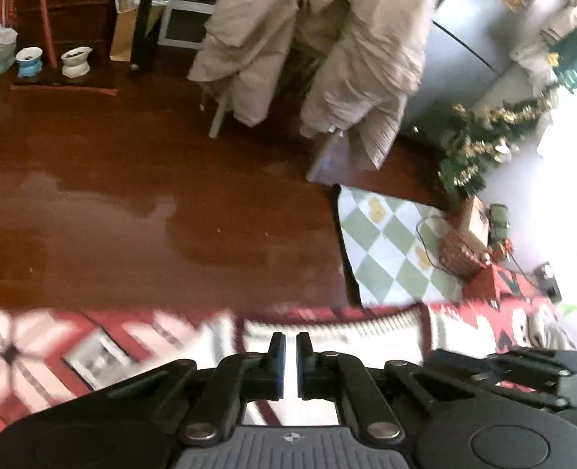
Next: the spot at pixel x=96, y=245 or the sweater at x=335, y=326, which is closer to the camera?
The sweater at x=335, y=326
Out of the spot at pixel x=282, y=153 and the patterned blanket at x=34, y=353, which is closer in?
The patterned blanket at x=34, y=353
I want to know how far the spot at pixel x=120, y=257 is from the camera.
70.5 cm
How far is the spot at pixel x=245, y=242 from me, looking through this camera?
86.8 cm
